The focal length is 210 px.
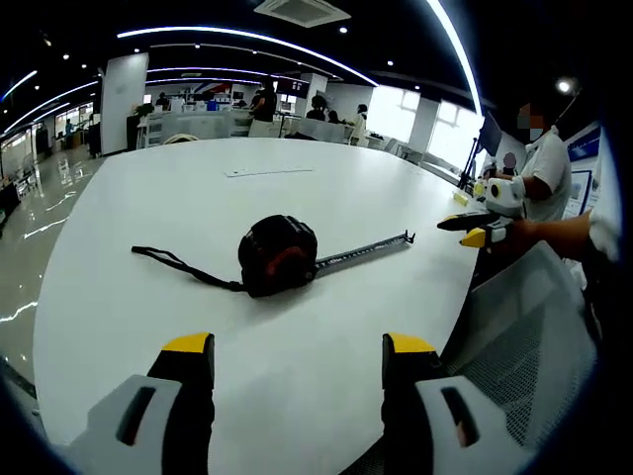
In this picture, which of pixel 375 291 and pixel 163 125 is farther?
pixel 163 125

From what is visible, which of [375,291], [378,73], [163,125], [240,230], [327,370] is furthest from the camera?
[378,73]

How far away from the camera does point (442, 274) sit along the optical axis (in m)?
0.336

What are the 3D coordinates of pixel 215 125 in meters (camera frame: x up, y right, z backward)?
(0.697, -0.555, -1.015)

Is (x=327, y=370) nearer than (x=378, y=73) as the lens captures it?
Yes

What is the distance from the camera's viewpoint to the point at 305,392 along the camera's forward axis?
0.150 metres

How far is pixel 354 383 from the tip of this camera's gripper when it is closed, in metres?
0.098

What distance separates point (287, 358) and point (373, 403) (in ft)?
0.312

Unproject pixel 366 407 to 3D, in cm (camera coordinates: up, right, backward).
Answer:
(-15.2, 5.4, -14.2)

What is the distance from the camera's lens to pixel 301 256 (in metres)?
0.218

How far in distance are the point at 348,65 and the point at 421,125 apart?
108.67 inches

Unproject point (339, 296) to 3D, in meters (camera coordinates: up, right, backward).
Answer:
(-0.068, 0.039, -0.254)

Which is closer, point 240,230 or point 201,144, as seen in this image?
point 240,230

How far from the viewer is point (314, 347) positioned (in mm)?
190

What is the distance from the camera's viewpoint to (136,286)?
18.8 centimetres

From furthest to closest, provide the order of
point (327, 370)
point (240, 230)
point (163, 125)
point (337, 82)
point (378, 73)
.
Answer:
point (337, 82)
point (378, 73)
point (163, 125)
point (240, 230)
point (327, 370)

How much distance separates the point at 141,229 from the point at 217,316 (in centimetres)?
22.3

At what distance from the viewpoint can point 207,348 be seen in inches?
3.21

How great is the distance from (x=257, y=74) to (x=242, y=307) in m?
7.956

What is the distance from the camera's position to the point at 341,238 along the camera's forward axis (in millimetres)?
362

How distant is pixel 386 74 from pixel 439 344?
7118mm

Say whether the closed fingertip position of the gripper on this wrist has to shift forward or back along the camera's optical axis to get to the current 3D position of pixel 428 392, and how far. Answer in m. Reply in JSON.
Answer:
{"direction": "back", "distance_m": 0.065}

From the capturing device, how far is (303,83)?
9.857 ft

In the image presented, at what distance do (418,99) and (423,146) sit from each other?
158.7 cm

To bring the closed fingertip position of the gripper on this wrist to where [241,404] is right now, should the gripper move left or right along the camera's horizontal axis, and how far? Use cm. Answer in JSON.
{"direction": "left", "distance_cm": 5.9}

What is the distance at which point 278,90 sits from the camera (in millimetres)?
2886

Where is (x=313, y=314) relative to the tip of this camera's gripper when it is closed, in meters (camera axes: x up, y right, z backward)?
(-0.022, 0.002, -0.109)
